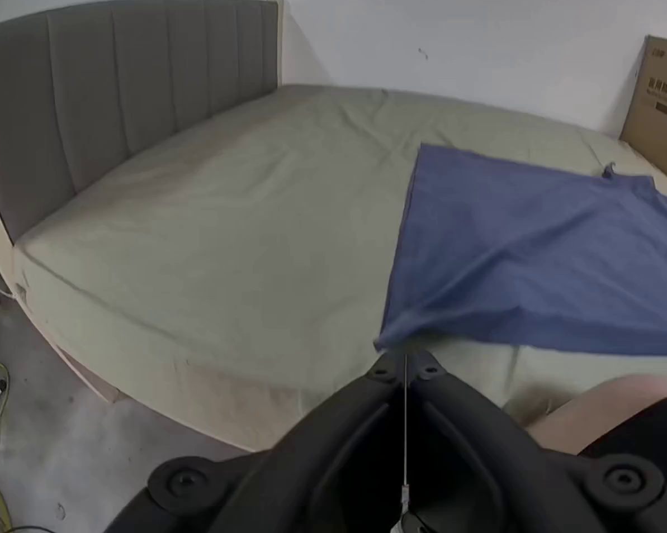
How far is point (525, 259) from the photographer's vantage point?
1.047 feet

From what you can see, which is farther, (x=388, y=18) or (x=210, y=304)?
(x=388, y=18)

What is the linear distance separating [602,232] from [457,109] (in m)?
0.727

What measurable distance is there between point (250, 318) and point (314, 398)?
0.097 m

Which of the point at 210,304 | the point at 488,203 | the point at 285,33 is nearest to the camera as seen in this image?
the point at 210,304

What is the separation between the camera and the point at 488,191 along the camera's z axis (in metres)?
0.449

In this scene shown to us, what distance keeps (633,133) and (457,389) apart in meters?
1.448

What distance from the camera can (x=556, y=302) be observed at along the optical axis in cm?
26.7

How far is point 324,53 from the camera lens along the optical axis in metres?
1.076

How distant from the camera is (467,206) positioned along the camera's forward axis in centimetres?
41.5

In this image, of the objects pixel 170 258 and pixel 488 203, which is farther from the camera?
pixel 488 203

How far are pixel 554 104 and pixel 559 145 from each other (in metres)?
0.464

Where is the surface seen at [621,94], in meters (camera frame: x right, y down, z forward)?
(1.148, -0.680, 0.777)

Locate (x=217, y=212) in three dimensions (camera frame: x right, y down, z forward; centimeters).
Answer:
(-16.2, -7.0, 42.4)

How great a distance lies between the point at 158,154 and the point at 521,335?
71.9 cm

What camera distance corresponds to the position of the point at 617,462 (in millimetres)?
43

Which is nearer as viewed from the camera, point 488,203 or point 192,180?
point 488,203

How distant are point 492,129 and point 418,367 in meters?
0.859

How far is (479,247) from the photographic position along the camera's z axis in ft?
1.137

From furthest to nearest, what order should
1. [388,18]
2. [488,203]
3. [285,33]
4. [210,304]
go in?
1. [285,33]
2. [388,18]
3. [488,203]
4. [210,304]

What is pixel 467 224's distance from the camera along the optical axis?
1.256 ft

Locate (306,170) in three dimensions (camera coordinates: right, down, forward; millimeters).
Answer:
(-49, -156, 513)

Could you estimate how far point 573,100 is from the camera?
34.76 inches
